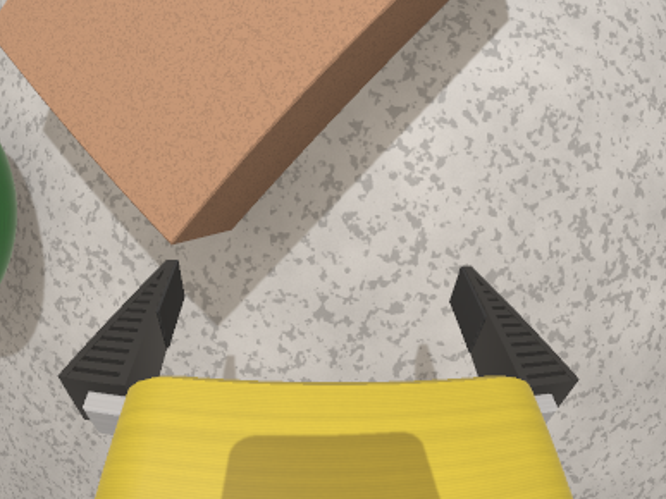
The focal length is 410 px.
Q: Check the photo: how much farther is the spot at (382, 281) than the spot at (83, 71)?
A: 7.3 centimeters
Q: Check the photo: how much farther is the spot at (603, 141) than the spot at (240, 104)?
A: 5.6 centimeters
Q: Check the photo: how much farther is the spot at (55, 394) than the box located at (217, 52)?
A: 11.1 centimeters
Q: The box located at (217, 52) is how far from the spot at (24, 300)?
A: 23.8 centimeters
